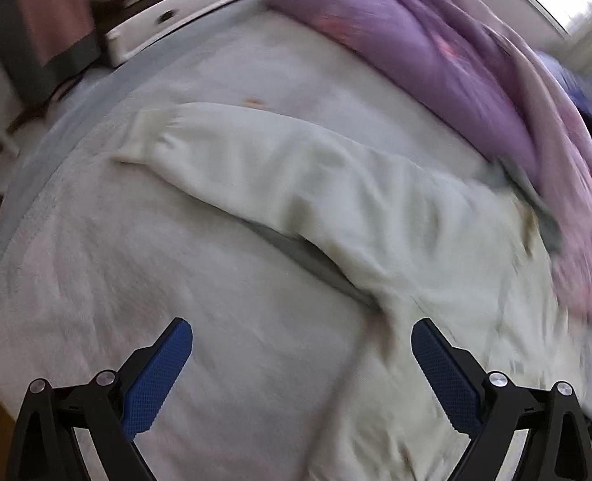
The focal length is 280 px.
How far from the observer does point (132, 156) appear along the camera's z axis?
285 mm

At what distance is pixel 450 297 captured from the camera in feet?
1.052

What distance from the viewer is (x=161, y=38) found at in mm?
357

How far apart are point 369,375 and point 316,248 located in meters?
0.158

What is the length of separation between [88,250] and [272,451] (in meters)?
0.298

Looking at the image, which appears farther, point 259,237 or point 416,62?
point 416,62

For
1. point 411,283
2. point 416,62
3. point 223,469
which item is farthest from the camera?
point 416,62

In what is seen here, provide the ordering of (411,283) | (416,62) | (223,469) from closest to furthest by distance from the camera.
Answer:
(223,469) < (411,283) < (416,62)

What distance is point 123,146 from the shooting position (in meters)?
0.286

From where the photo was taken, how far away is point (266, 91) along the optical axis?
0.362 meters

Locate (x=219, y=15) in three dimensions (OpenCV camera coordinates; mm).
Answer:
(-159, -463, 410)

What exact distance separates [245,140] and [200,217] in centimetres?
11.0

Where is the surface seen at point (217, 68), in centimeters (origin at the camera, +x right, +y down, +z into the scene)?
(-12.2, -26.6, 35.7)

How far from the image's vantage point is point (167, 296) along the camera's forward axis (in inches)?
10.11

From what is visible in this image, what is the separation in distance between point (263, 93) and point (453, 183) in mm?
327

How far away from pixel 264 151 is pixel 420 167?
0.779 feet

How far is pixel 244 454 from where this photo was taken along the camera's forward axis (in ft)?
0.726

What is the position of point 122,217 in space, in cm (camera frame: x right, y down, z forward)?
(-19.6, -2.6, 26.8)

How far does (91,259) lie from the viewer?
0.247m

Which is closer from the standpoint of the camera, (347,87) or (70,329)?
(70,329)

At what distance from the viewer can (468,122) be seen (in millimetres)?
456

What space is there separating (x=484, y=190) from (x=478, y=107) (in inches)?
7.46

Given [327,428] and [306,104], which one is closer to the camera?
[327,428]
